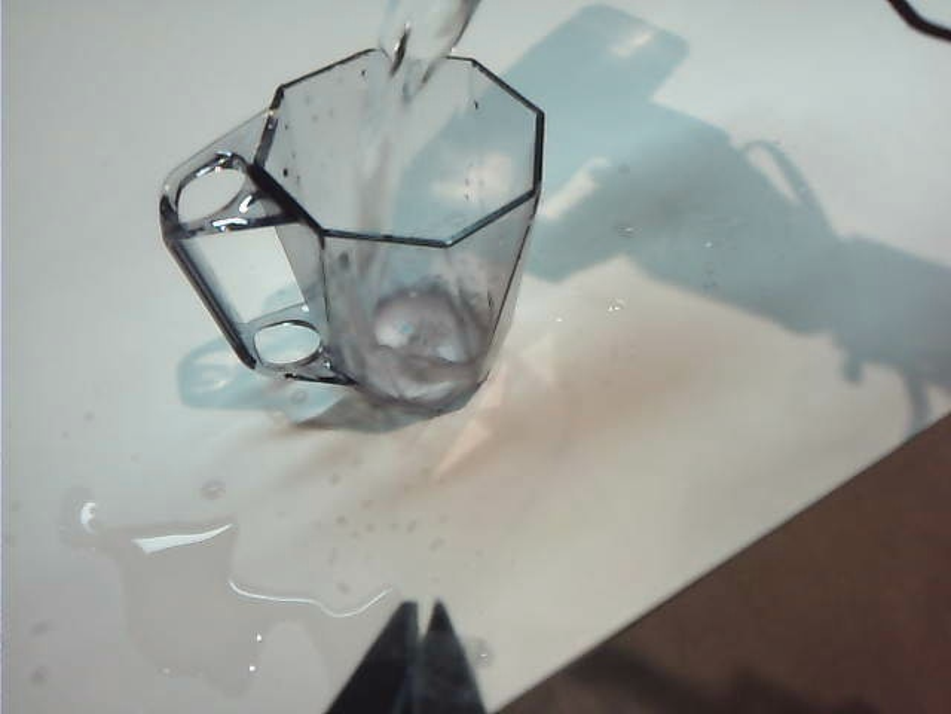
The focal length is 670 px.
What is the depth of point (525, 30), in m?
0.395
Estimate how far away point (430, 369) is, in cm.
22.9
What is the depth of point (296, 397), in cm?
25.5
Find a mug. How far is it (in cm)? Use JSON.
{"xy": [448, 244], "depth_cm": 16.9}
